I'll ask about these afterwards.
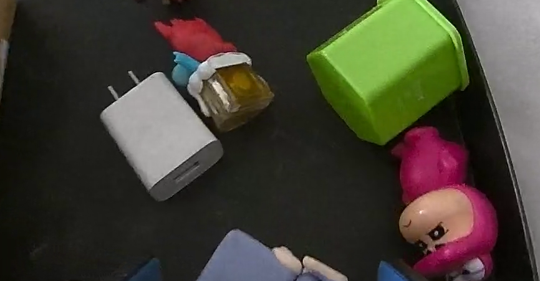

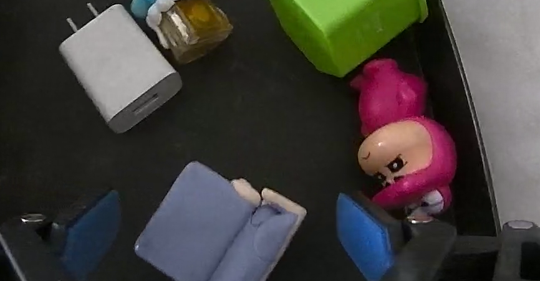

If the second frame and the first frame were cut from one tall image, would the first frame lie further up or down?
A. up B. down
A. up
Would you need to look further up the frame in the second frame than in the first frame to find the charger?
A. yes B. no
A. yes
